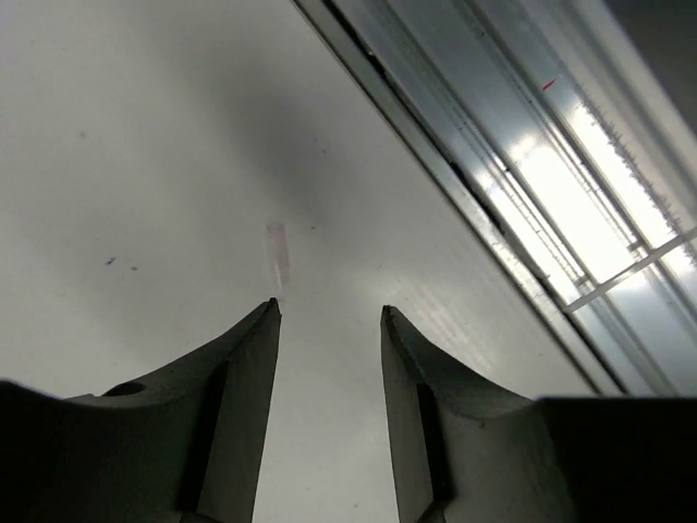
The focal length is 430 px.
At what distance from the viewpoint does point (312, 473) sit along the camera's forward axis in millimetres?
279

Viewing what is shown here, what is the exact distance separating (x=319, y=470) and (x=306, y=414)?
42 mm

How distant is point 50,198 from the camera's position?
25.6 centimetres

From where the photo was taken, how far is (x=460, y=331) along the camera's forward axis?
23.7 cm

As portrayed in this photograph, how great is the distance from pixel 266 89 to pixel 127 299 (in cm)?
15.4

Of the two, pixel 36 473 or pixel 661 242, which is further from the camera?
pixel 661 242

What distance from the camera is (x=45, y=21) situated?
0.227 metres

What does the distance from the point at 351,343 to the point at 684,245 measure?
0.577 ft

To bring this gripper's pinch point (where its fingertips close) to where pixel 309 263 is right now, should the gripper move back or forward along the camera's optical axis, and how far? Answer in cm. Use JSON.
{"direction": "forward", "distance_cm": 9.1}

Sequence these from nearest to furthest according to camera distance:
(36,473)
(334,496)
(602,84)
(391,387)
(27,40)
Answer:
(36,473) → (391,387) → (602,84) → (27,40) → (334,496)

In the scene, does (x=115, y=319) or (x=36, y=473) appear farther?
(x=115, y=319)

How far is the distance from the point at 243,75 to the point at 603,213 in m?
0.193

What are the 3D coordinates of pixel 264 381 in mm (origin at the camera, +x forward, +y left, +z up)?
(122, 24, -34)

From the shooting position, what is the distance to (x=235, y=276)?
249 millimetres

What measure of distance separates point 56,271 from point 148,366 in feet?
0.275

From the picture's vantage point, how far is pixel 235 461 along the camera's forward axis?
0.093 meters

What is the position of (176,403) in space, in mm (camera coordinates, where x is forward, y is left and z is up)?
(65, 26, -21)

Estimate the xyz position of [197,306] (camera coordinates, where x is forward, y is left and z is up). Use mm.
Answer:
(259, 91, -26)

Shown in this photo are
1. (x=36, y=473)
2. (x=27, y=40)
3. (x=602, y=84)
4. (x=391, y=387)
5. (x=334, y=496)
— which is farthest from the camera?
(x=334, y=496)

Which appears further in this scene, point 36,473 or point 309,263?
point 309,263

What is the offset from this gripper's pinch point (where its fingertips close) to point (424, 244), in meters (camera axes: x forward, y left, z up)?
(0.078, -0.047, 0.028)

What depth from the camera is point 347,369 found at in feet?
0.833

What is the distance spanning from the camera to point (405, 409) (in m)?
0.083

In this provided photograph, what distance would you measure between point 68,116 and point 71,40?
0.040m

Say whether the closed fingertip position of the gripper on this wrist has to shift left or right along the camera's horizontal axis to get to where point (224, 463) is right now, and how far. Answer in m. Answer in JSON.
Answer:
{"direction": "left", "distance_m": 0.019}

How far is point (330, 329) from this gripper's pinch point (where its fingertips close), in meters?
0.101

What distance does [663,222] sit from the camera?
0.203 meters
